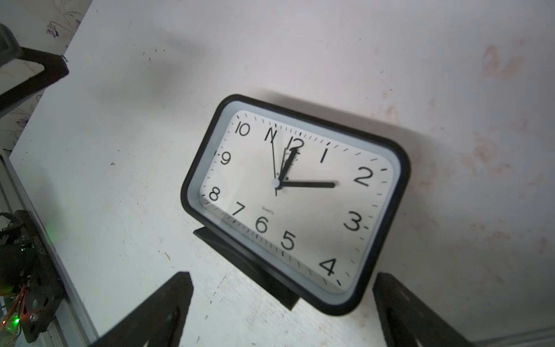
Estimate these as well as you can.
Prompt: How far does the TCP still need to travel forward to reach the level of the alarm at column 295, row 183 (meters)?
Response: approx. 0.052 meters

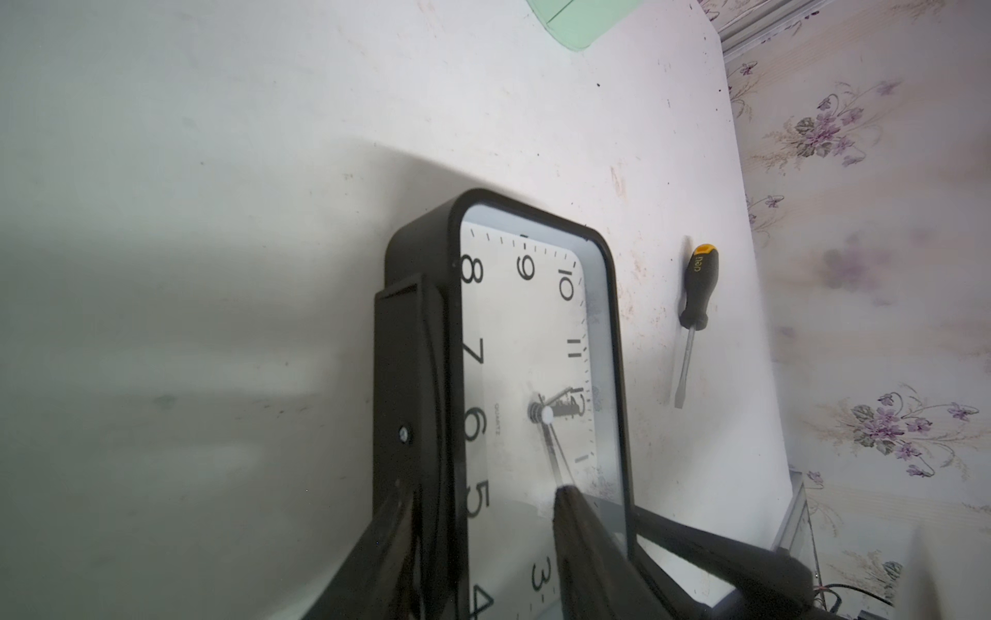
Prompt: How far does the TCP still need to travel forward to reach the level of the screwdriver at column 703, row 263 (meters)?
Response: approx. 0.246 meters

